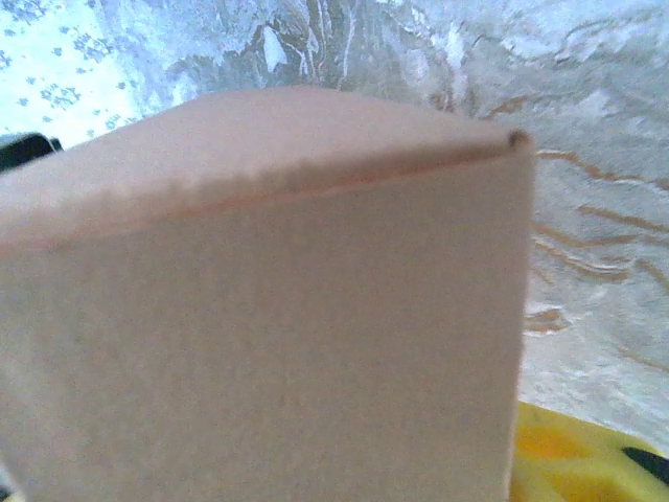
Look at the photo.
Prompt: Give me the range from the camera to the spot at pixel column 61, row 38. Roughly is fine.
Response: Close to 58 cm.

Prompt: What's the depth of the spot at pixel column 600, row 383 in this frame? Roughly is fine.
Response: Approximately 9 cm.

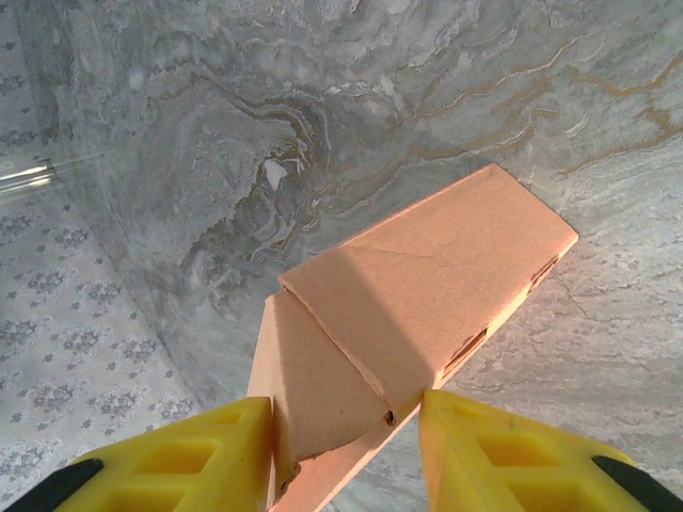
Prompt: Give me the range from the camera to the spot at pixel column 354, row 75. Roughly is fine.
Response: Close to 18 cm.

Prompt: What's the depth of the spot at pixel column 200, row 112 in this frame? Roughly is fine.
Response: Approximately 29 cm.

